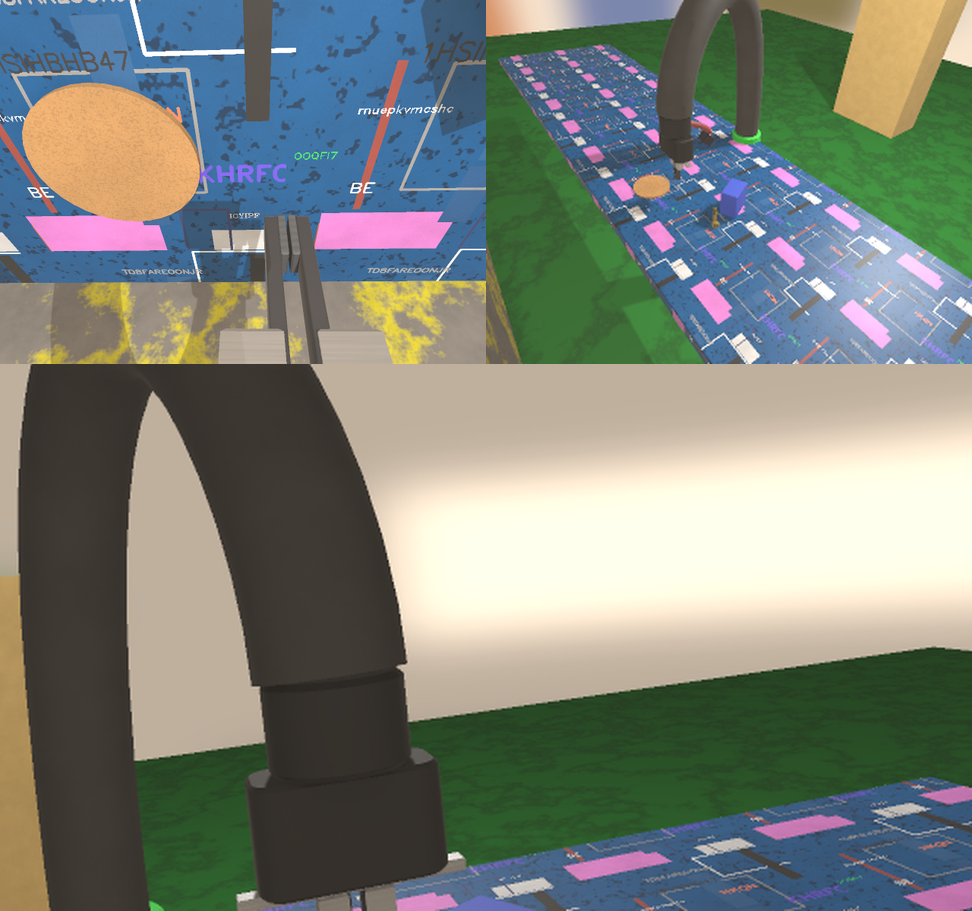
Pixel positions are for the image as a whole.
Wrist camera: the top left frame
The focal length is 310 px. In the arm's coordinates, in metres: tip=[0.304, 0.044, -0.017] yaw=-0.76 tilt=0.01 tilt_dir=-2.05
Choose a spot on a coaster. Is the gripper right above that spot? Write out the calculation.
Coaster: at (111, 152)
Spot straight below the gripper: (272, 115)
Gap right in the image ≈ -0.082 m
Gap up in the image ≈ -0.016 m
Image right, in the arm's axes = (cos(yaw), sin(yaw)) = (cos(-0.76), sin(-0.76)) = (0.725, -0.689)
Image up, in the arm's axes = (-sin(yaw), cos(yaw)) = (0.689, 0.725)
Move = gap right · image right + gap up · image up = -0.082 · (0.725, -0.689) + (-0.016) · (0.689, 0.725) = (-0.070, 0.045) m
Target = tip + move = (0.304, 0.044) + (-0.070, 0.045) = (0.234, 0.089) m
Length of the move = √((-0.070)² + 0.045²) = 0.083 m
Lined up (within 0.02 m)? 0.083 ≥ 0.02, so no
